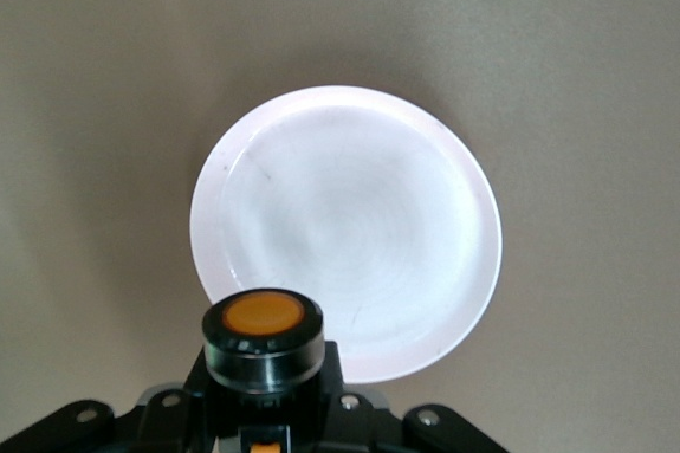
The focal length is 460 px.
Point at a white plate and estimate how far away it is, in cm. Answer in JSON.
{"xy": [340, 196], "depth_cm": 27.9}
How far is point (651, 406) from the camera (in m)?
0.272
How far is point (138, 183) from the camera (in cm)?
31.3
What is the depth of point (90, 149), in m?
0.315
